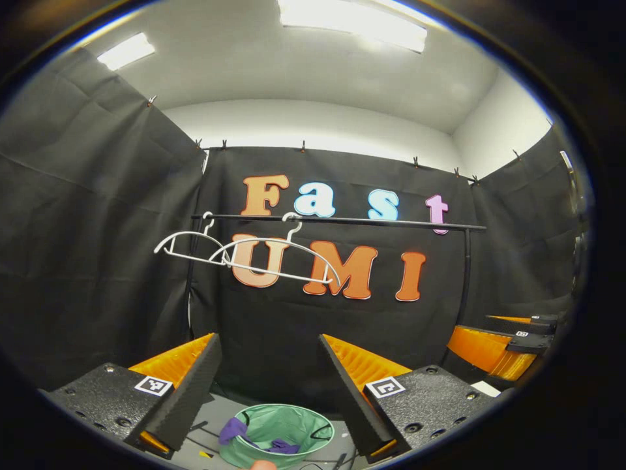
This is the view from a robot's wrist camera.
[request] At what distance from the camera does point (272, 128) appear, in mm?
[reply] Around 2190mm.
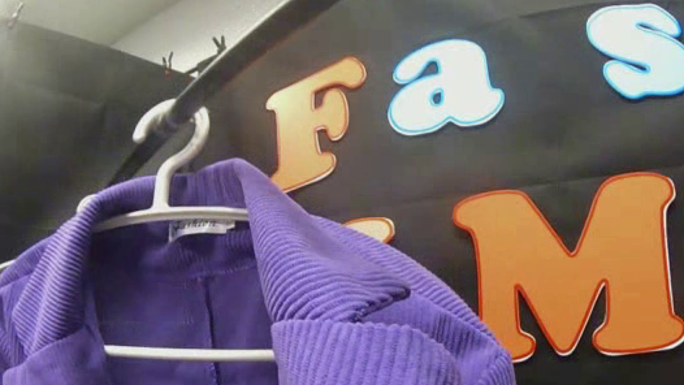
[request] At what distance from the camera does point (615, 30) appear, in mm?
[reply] Around 635mm.
